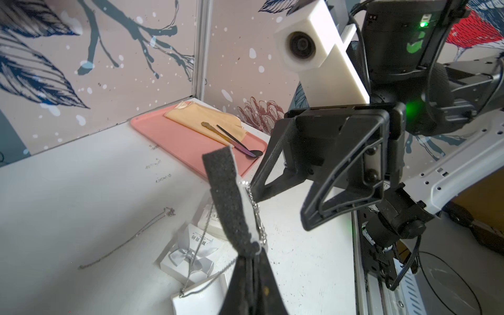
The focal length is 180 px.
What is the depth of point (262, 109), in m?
0.761
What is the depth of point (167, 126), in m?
0.573
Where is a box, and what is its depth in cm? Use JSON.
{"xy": [177, 258], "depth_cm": 28.3}
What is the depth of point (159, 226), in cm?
33.9
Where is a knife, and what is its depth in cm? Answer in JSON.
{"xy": [242, 149], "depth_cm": 58.0}
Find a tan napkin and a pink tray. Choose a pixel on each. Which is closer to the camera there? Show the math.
Tan napkin: pixel (189, 114), depth: about 65.0 cm
Pink tray: pixel (184, 142), depth: about 53.9 cm
Compare the depths: 53.9 < 65.0
Closer: pink tray
